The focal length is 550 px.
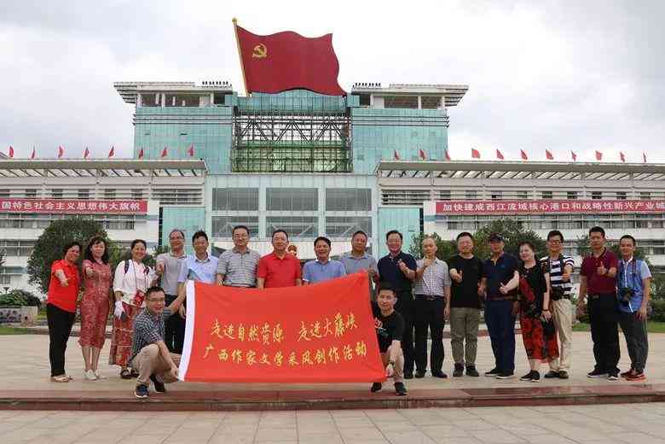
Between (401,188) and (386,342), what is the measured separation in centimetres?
4449

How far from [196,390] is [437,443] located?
2695 mm

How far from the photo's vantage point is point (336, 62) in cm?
4294

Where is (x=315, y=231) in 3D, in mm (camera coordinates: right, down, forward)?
(-1491, 836, 47281)

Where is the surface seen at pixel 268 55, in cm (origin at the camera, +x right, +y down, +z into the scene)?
(-492, -1267, 4234)

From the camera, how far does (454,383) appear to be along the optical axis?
5.91 meters

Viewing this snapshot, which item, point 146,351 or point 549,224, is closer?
point 146,351

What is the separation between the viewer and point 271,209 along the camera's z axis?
4703 cm

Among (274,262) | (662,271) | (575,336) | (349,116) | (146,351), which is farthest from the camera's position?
(349,116)

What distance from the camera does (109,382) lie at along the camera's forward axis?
609 centimetres

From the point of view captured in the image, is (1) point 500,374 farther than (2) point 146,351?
Yes

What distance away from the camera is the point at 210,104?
58.4m

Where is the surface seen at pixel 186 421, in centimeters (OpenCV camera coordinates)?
(-116, 158, 439)

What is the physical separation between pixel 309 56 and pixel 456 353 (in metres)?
38.7

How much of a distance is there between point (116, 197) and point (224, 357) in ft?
156

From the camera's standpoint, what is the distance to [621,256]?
21.5 feet

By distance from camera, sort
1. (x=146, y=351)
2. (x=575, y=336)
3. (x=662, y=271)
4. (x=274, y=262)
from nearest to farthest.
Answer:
(x=146, y=351) < (x=274, y=262) < (x=575, y=336) < (x=662, y=271)

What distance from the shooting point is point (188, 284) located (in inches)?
219

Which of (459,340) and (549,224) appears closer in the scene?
(459,340)

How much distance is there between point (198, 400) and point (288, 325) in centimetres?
109

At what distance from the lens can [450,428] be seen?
4148 millimetres

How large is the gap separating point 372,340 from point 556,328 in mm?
2685

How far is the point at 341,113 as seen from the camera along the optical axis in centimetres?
5928
